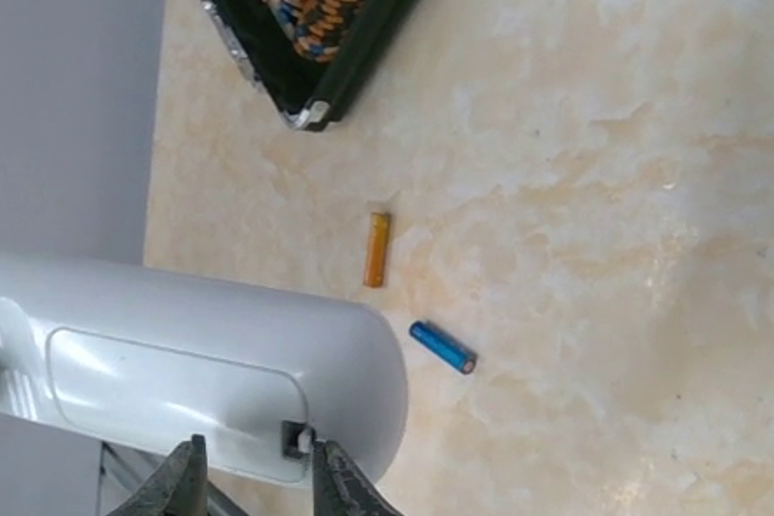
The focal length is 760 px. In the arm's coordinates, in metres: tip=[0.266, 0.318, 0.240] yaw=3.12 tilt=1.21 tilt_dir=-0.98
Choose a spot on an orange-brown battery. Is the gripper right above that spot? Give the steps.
Orange-brown battery: pixel (379, 239)
Where the gripper would land: (274, 452)
Gap right in the picture ~ -0.204 m, after correcting for the viewing angle (in raw pixels, the point is right of the landing spot)
Gap up in the picture ~ 0.087 m
Picture right, in the arm's axes = (cos(yaw), sin(yaw)) = (cos(3.12), sin(3.12)) = (-1.000, 0.022)
Picture up, in the arm's axes = (-sin(yaw), cos(yaw)) = (-0.022, -1.000)
Move = gap right * picture right + gap up * picture up = -0.204 * (-1.000, 0.022) + 0.087 * (-0.022, -1.000) = (0.202, -0.091) m
Goal = tip + move = (0.266, 0.318) + (0.202, -0.091) = (0.468, 0.227) m
Length of the move = sqrt(0.202**2 + (-0.091)**2) = 0.222 m
Lined up (within 0.02 m)? 0.222 >= 0.02, so no
